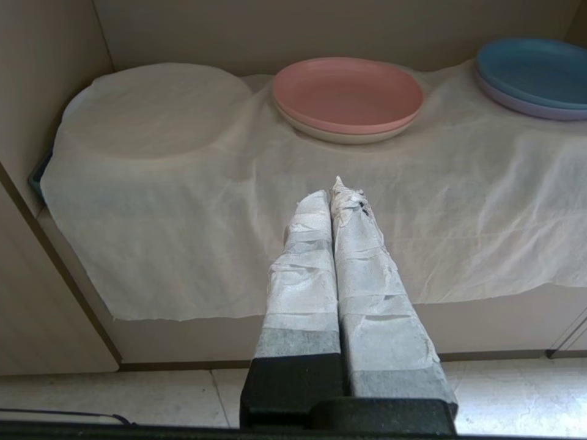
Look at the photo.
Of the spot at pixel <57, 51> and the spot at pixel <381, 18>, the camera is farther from the spot at pixel <381, 18>.
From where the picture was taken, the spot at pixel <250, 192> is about 44.0 centimetres away.
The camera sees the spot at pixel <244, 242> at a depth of 47.5 centimetres.
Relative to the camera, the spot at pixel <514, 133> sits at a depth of 46.1 centimetres.
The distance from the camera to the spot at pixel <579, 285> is 55.0 centimetres.
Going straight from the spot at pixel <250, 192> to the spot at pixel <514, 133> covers 32.0 centimetres.
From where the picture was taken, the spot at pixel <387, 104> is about 50.0 centimetres away.
